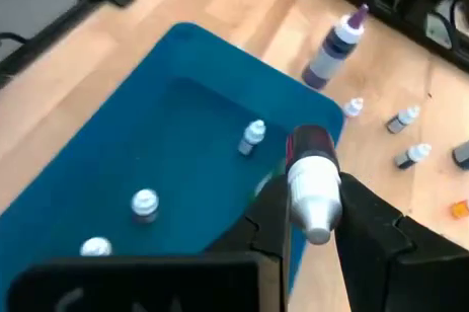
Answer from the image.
<question>Can I get the width of the white cap at column 146, row 197? Tell me briefly.</question>
<answer>Something like 1.8 cm.</answer>
